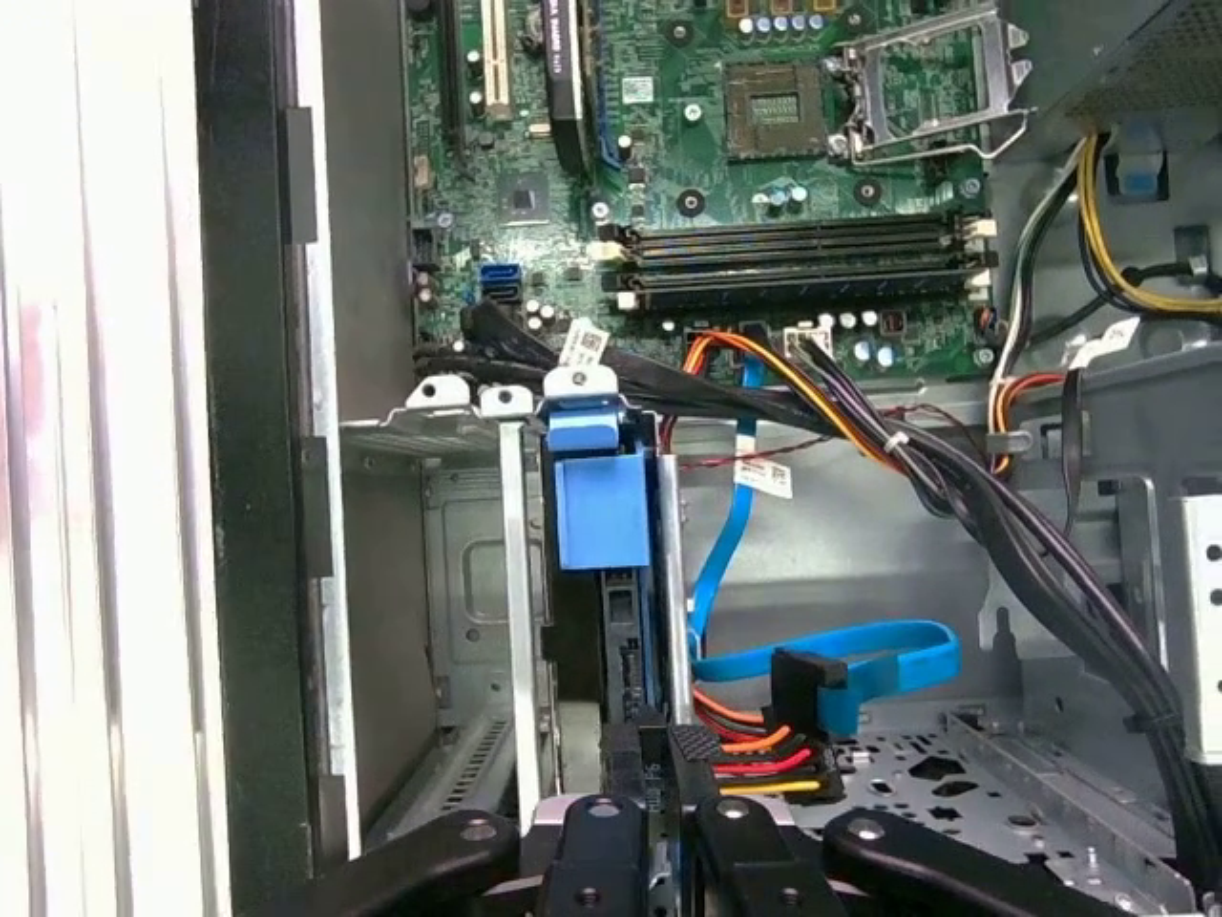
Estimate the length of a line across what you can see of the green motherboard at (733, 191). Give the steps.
True span ≈ 24.6 cm
Edge pixels: (411, 191), (986, 191)
Span in the image = 986 − 411 = 575 px
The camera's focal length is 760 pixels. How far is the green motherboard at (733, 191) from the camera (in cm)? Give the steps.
Distance from the camera = focal length × true span / span in the image = 760 × 24.6 / 575 = 32.5 cm
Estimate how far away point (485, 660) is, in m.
0.333
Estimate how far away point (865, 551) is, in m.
0.336
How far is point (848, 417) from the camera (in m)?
0.264
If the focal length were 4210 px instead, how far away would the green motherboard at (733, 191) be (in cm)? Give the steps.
Distance from the camera = focal length × true span / span in the image = 4210 × 24.6 / 575 = 180.1 cm
